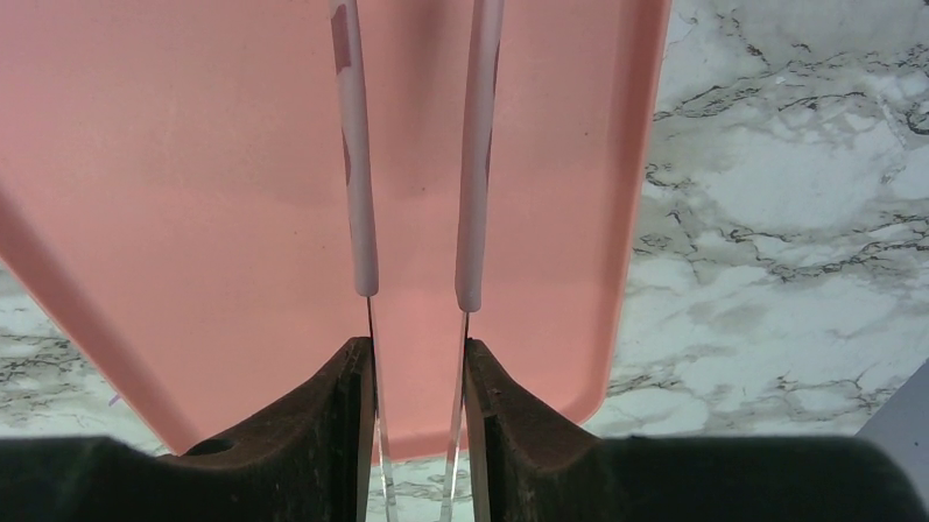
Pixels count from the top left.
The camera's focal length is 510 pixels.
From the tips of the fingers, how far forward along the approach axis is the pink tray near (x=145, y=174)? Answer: Approximately 53 millimeters.
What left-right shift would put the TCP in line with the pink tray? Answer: Left by 92 millimeters.
